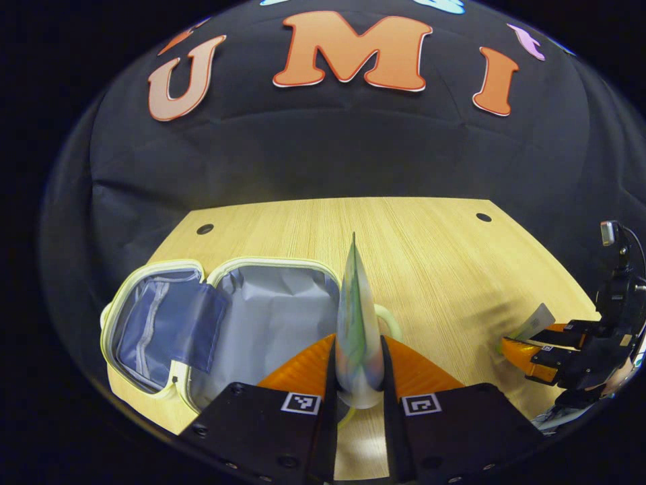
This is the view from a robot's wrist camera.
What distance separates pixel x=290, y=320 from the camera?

12.9 inches

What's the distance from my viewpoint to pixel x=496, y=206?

25.2 inches

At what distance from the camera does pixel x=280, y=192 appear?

25.7 inches

